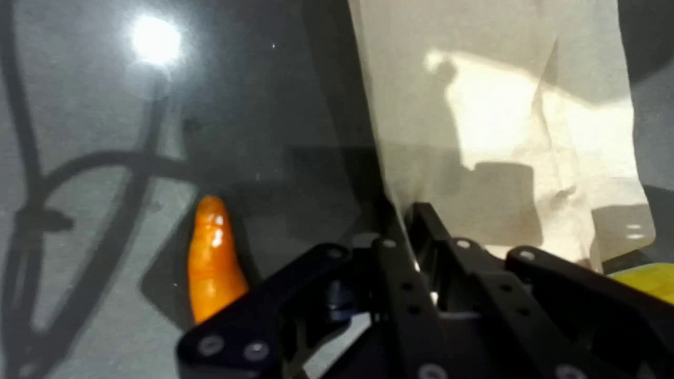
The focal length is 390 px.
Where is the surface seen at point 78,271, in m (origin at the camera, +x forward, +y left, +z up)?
(0.161, 0.108, -0.034)

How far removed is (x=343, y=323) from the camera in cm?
12.2

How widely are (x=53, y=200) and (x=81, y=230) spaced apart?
0.052 ft

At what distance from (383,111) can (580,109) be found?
9.1 cm

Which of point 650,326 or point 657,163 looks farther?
point 657,163

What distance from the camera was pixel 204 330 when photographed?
8.7 cm

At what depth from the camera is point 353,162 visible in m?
0.17

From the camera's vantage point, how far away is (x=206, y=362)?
0.256 feet

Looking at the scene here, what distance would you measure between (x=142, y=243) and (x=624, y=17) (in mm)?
235

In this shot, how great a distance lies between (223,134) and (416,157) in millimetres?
82

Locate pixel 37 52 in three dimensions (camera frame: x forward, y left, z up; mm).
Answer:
(146, 114, 52)

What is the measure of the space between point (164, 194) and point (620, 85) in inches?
8.14

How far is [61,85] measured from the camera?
149mm

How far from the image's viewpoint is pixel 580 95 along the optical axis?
6.83 inches

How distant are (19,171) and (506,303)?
0.18 meters

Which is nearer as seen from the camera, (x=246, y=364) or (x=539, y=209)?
(x=246, y=364)

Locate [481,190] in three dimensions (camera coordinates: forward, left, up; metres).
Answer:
(0.175, -0.065, 0.000)

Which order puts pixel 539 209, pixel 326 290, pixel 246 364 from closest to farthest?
1. pixel 246 364
2. pixel 326 290
3. pixel 539 209

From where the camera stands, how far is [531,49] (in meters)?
0.17

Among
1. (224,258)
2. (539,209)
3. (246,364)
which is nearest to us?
(246,364)

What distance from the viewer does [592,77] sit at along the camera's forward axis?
0.17 m

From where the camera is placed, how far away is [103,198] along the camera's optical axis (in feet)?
0.52

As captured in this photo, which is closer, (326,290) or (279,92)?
(326,290)
